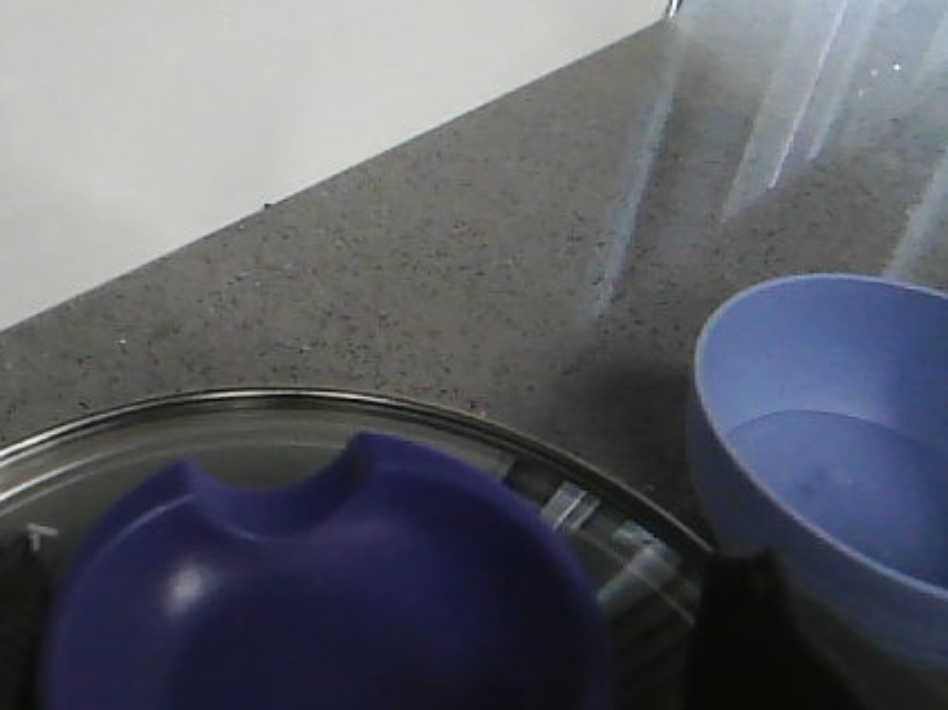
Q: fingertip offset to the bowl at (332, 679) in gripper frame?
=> 0.5 centimeters to the left, 0.9 centimeters down, 0.3 centimeters forward
